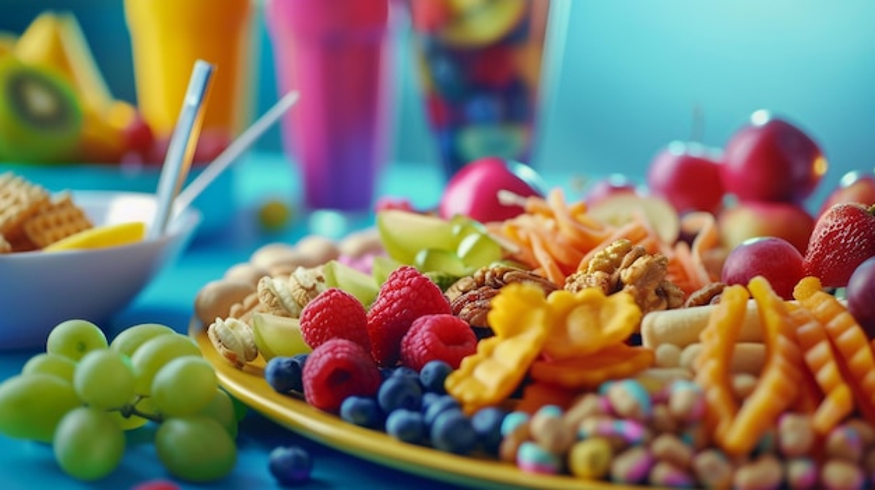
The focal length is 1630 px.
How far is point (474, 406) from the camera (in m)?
0.437
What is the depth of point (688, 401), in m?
0.410
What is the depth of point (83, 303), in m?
0.550
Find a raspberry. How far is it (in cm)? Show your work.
Position in the image: (401, 310)
Opposite edges: (373, 358), (424, 275)
Apparent span = √((424 − 373)² + (358 − 275)²) = 97 px
True span ≈ 2.9 cm
Distance = focal length × true span ÷ apparent span = 1630 × 2.9 ÷ 97 = 48.7 cm
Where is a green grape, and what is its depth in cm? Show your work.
Position in the image: (194, 448)
Opposite edges: (155, 434), (235, 462)
Apparent span = √((235 − 155)² + (462 − 434)²) = 85 px
True span ≈ 2.3 cm
Distance = focal length × true span ÷ apparent span = 1630 × 2.3 ÷ 85 = 44.1 cm
